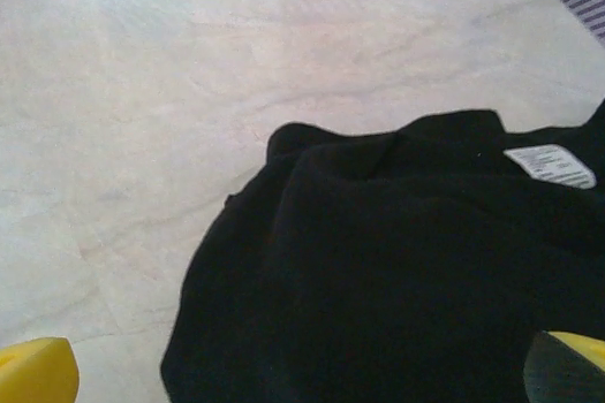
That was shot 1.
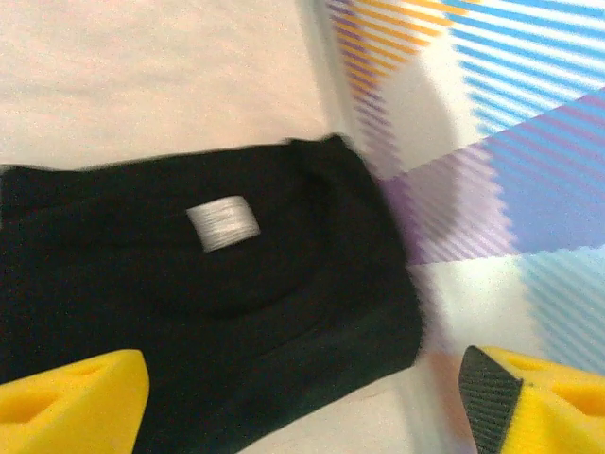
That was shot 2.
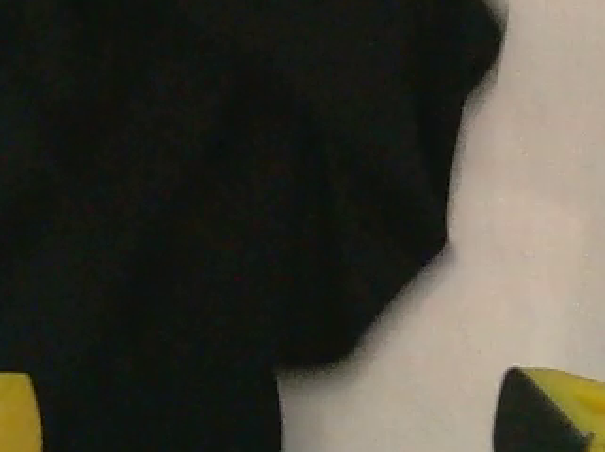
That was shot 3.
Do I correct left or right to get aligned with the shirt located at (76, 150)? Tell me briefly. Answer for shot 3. Left for the shirt located at (76, 150).
